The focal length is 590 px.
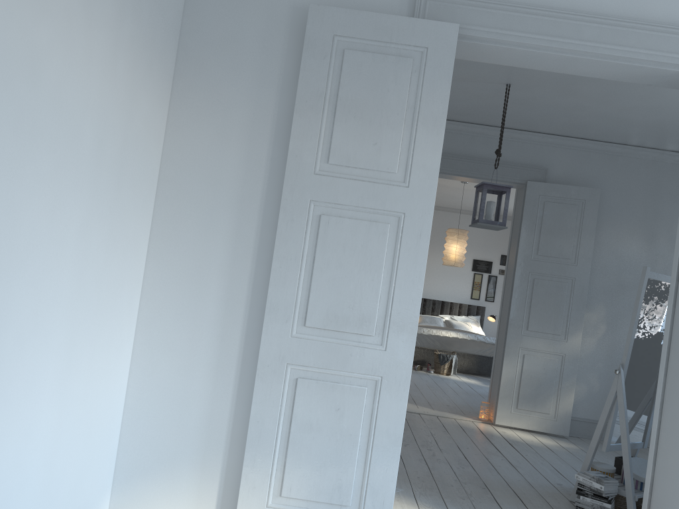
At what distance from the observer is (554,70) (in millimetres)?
2860

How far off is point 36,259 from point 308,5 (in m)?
1.68

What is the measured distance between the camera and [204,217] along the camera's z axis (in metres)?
2.64

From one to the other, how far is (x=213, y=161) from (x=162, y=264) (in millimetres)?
515

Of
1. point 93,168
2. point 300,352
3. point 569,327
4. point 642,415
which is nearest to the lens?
point 93,168

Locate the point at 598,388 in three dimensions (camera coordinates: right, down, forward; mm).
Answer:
(2475, 1180, 5621)

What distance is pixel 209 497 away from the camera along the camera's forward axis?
2.61 metres

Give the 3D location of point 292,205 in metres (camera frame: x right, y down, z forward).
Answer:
(-0.21, -0.26, 2.57)

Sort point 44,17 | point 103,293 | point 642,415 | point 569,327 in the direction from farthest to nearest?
point 569,327 > point 642,415 > point 103,293 > point 44,17

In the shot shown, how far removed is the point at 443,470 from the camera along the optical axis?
3.91 m

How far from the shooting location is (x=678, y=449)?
268 centimetres

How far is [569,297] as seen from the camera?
550cm

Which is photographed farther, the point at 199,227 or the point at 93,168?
the point at 199,227

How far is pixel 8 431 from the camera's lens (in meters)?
1.68

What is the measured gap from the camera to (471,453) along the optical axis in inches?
175

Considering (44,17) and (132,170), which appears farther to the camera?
(132,170)

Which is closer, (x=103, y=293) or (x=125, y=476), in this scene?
(x=103, y=293)

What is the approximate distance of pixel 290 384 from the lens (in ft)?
8.37

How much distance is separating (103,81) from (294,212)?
92 cm

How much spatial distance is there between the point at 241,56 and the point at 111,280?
1160 mm

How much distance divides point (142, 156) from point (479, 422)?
4320 millimetres

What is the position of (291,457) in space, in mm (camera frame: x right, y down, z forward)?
(-207, 831, 2537)

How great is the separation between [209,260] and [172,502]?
1085 millimetres
